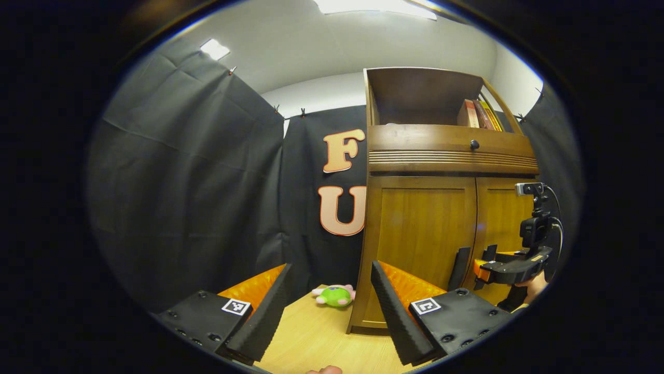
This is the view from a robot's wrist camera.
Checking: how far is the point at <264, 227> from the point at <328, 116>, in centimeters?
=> 102.3 centimeters
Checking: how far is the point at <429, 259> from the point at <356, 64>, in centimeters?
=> 217.1 centimeters
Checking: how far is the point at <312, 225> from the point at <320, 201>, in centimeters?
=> 19.0 centimeters
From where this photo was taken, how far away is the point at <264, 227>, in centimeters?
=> 91.4 centimeters
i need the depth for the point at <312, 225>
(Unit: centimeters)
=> 105.4 centimeters
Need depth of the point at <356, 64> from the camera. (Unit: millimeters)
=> 1429 millimeters
